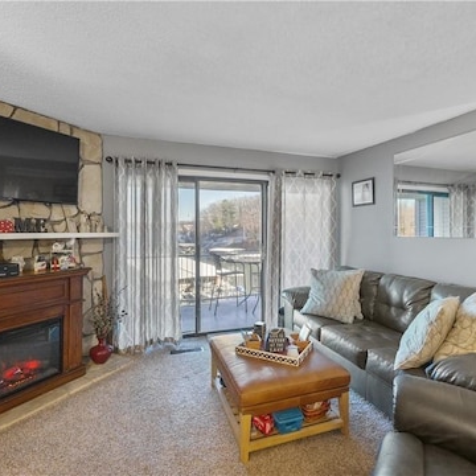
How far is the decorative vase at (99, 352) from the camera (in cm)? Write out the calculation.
Edge pixels: (107, 343), (93, 362)
Real span ≈ 22.5 cm
Span in the image = √((107 − 93)² + (362 − 343)²) = 24 px
Focal length ≈ 320 px
Depth = focal length × real span / span in the image = 320 × 22.5 / 24 = 300.0 cm
